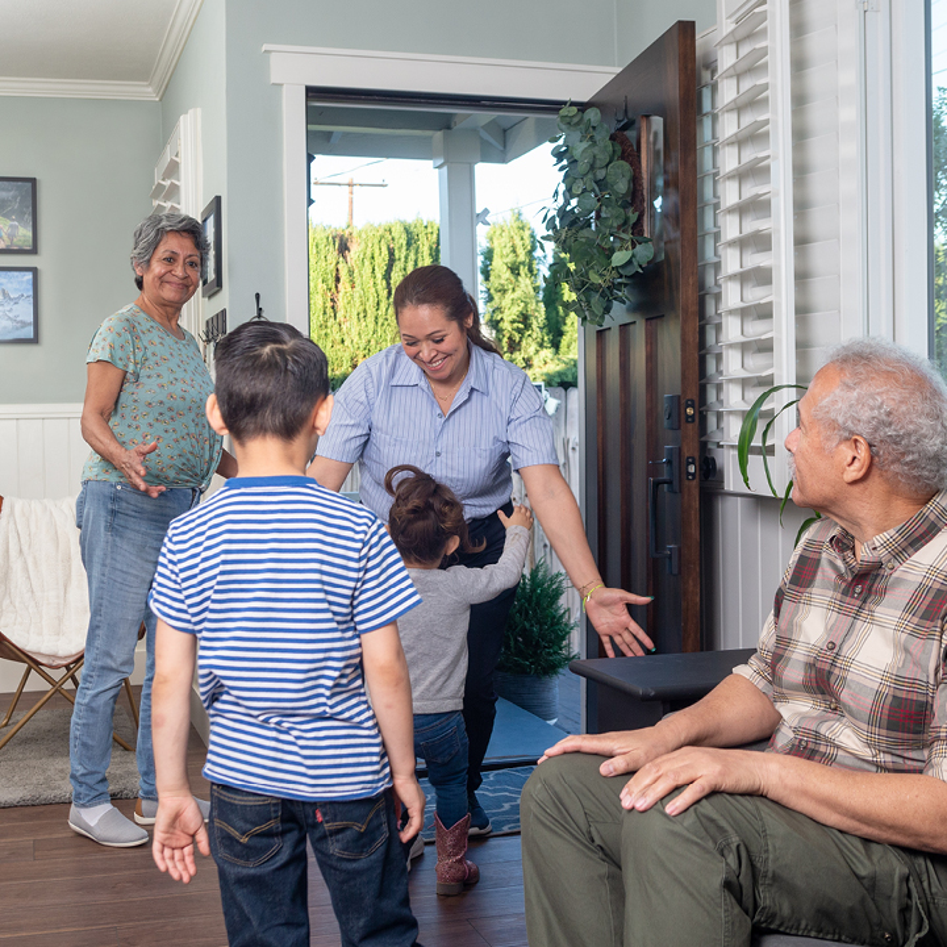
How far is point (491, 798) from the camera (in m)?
3.262
